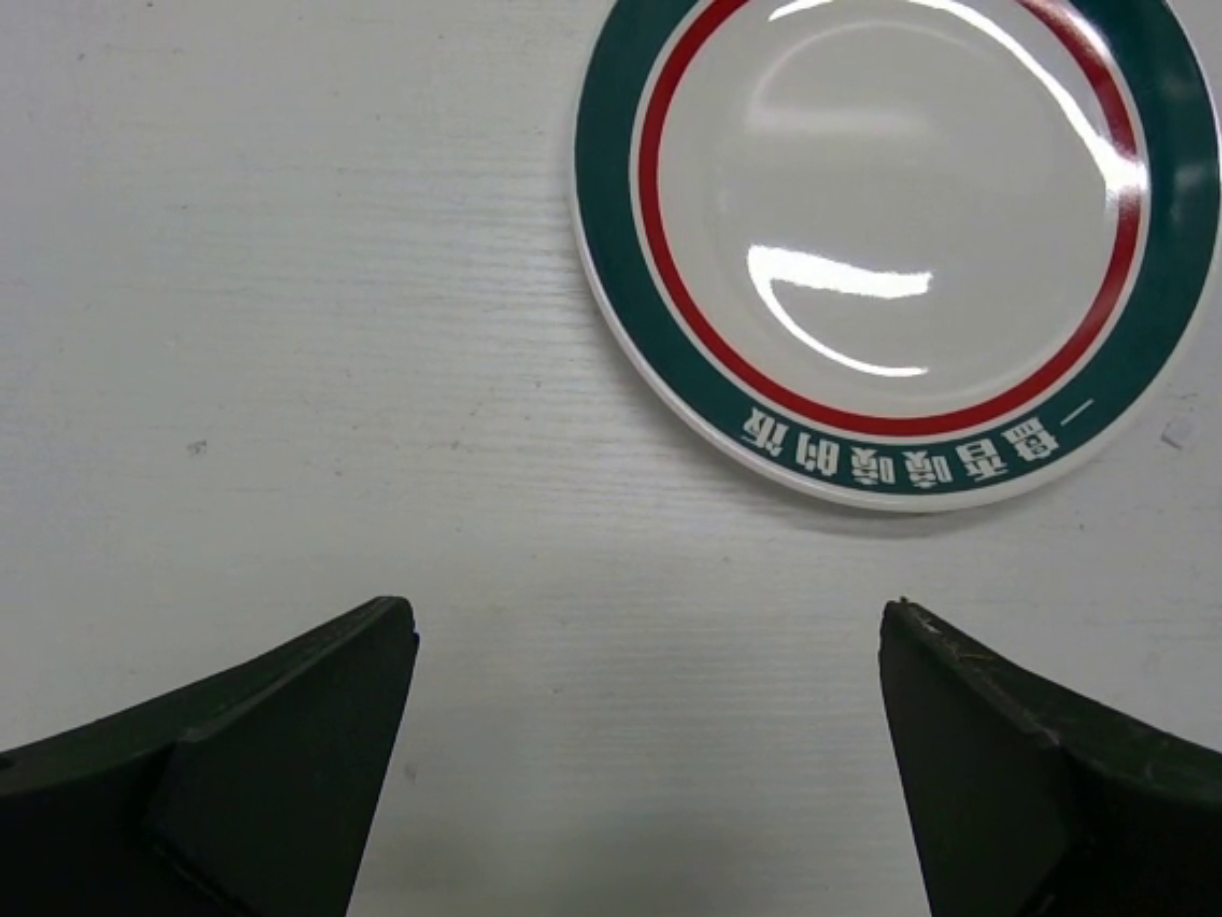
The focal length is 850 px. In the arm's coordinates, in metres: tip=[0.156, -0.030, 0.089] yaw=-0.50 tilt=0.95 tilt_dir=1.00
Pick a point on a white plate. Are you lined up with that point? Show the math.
White plate: at (900, 237)
Going straight down, the gripper lands at: (624, 605)
Offset right in the picture ≈ 0.076 m
Offset up in the picture ≈ 0.103 m
Picture right, in the arm's axes = (cos(yaw), sin(yaw)) = (cos(-0.50), sin(-0.50)) = (0.878, -0.479)
Picture up, in the arm's axes = (-sin(yaw), cos(yaw)) = (0.479, 0.878)
Move = offset right · picture right + offset up · picture up = 0.076 · (0.878, -0.479) + 0.103 · (0.479, 0.878) = (0.116, 0.054) m
Goal = tip + move = (0.156, -0.030) + (0.116, 0.054) = (0.272, 0.024) m
Length of the move = √(0.116² + 0.054²) = 0.128 m
Lined up (within 0.02 m)? 0.128 ≥ 0.02, so no
